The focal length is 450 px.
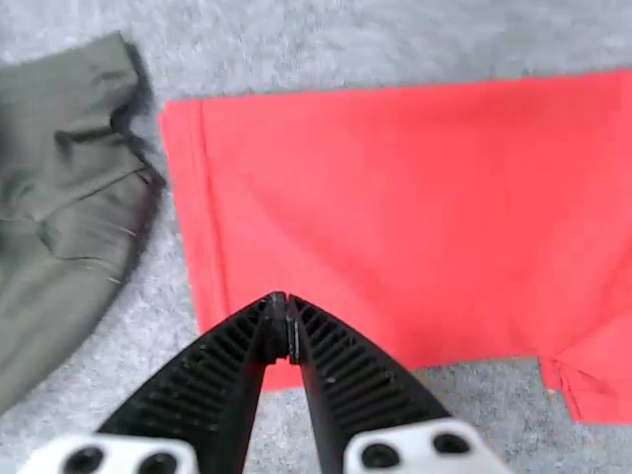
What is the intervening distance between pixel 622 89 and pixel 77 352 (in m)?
0.335

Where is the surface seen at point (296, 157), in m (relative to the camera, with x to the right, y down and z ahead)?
(-0.004, -0.040, 0.243)

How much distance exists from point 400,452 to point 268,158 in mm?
190

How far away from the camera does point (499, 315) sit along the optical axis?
0.254 m

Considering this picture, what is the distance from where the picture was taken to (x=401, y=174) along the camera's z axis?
0.809ft

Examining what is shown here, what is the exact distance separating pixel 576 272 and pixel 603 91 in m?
0.099

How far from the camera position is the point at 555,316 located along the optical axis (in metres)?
0.253

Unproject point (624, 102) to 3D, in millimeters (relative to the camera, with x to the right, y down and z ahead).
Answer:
(174, -70, 243)

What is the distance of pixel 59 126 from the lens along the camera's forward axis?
235mm

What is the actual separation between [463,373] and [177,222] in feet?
0.608

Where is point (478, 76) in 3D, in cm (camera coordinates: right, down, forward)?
(9.4, -8.4, 24.5)

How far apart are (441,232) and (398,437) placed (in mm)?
189

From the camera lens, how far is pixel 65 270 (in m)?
0.237

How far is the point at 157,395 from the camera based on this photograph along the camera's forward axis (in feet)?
0.285

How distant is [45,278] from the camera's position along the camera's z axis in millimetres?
237

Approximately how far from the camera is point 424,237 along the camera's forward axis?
250 mm

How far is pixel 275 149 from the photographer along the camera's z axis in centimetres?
24.2

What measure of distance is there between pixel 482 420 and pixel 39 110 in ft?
0.982
